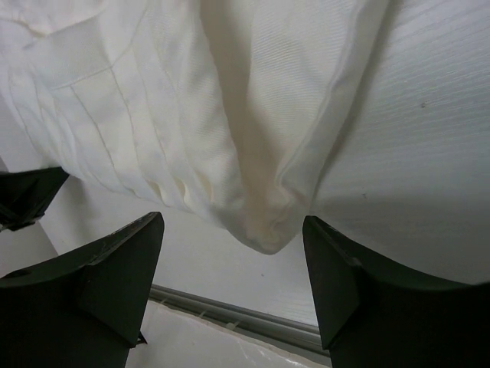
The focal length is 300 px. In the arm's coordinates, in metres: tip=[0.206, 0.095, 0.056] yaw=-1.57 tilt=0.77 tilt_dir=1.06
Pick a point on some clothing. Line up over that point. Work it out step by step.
Clothing: at (191, 91)
Going straight down, the gripper lands at: (247, 211)
Error right in the picture ≈ -0.045 m
Error up in the picture ≈ 0.053 m
Picture right, in the arm's axes = (cos(yaw), sin(yaw)) = (cos(-1.57), sin(-1.57)) = (0.001, -1.000)
Picture up, in the arm's axes = (-sin(yaw), cos(yaw)) = (1.000, 0.001)
Move = error right × picture right + error up × picture up = -0.045 × (0.001, -1.000) + 0.053 × (1.000, 0.001) = (0.053, 0.045) m
Goal = tip + move = (0.206, 0.095) + (0.053, 0.045) = (0.259, 0.140) m
Length of the move = √(0.053² + 0.045²) = 0.070 m
Lined up before the move (within 0.02 m)? 0.070 ≥ 0.02, so no
